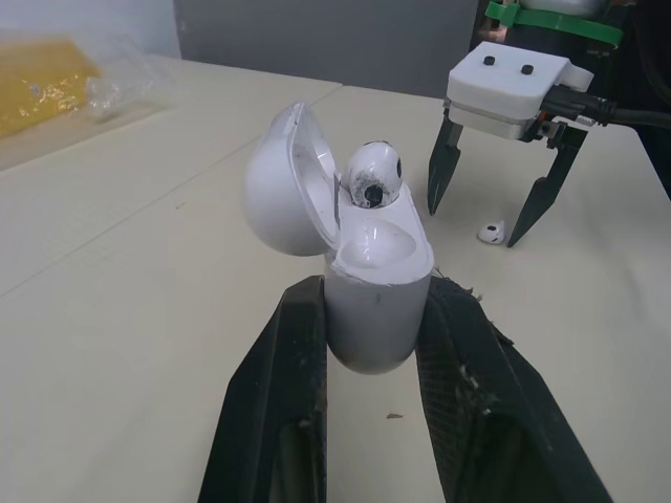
How far does the point at (369, 368) lie from the point of view of this shot in centimeters?
8.4 cm
What depth does the camera see the earbud case at (375, 315) at in centimeters?
7.4 cm
Can you tell how far the point at (545, 392) is from the camera in centimeters?
6.2 cm
What distance is the point at (340, 340) from the camera at in centimeters?
8.1 cm
